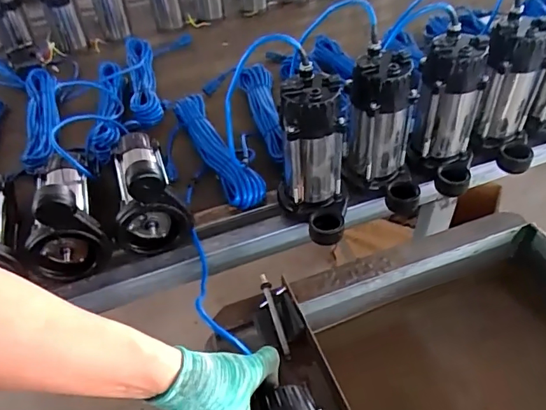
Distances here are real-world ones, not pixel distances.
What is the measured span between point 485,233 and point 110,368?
0.613 m

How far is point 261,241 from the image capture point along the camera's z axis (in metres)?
0.800

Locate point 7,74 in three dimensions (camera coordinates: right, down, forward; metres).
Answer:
(-0.685, -0.335, 1.204)

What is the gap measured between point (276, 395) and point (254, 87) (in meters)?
0.723

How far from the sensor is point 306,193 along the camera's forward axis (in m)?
0.797

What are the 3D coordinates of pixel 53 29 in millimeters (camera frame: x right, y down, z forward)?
(-672, -536, 1429)

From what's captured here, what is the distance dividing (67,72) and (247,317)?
999 mm

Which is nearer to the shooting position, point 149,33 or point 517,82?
point 517,82

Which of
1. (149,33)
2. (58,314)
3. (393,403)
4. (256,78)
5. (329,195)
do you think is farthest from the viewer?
(149,33)

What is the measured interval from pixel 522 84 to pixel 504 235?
0.870 ft

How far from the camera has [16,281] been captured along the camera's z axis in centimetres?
40.1

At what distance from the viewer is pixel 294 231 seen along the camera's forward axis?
0.811 metres

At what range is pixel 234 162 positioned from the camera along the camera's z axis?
0.863 metres

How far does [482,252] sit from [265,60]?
0.774 m

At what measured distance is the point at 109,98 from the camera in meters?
1.031

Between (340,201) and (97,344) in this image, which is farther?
(340,201)

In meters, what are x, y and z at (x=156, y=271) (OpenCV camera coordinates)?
(-0.189, 0.108, 0.757)

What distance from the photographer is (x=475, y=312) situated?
2.656ft

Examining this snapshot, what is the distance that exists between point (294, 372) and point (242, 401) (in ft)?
0.537

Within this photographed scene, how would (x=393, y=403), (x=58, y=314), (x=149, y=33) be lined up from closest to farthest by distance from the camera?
(x=58, y=314)
(x=393, y=403)
(x=149, y=33)

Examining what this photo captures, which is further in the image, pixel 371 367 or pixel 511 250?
pixel 511 250

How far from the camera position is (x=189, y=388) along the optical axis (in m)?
0.427

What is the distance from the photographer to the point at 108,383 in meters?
0.417
